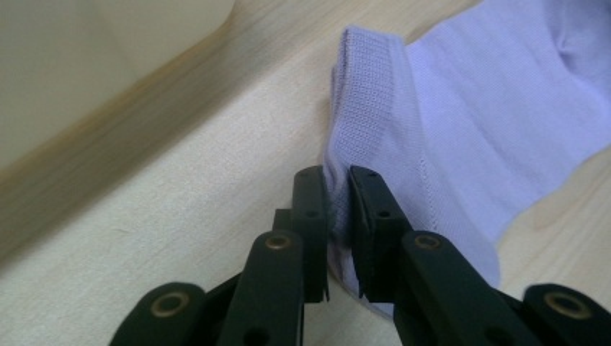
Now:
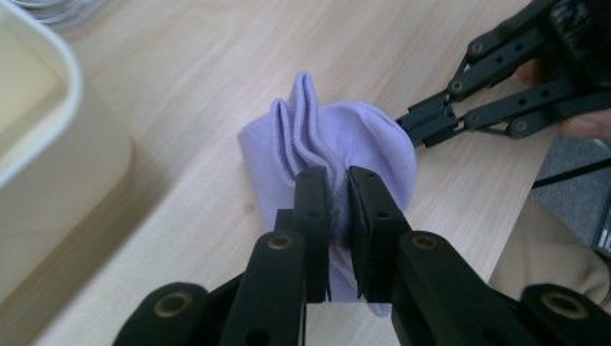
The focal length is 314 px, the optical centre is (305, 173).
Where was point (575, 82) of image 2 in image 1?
out of view
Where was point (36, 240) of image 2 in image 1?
[100, 52]
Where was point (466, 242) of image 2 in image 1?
out of view
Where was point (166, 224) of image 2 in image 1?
[261, 108]
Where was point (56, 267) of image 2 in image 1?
[109, 130]
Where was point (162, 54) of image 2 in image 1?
out of view
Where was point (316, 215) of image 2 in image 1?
on the gripper
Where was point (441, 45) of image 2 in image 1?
out of view
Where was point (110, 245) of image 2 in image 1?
[183, 118]
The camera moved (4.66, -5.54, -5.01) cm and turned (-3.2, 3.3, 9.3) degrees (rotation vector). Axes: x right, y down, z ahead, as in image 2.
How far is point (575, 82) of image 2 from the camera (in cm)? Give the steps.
Same point in image 1: out of view, so can't triangulate
Depth by eye ≈ 14.1 cm
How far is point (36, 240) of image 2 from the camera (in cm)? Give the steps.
Same point in image 1: (100, 52)
Lens distortion: small
Without the rotation = (100, 52) rotated by (3.2, -3.3, -9.3) degrees = (49, 65)
Shift in y = 65 - 240 = -175 px
Pixels from centre = 65 - 173 = -108 px
Depth = (focal length · move down - pixels from centre · move ahead) / shift = (314 · (-5.54) - (-108) · (-5.01)) / (-175) = (-1739.56 - 541.08) / (-175) = -2280.64 / (-175) = 13.0 cm
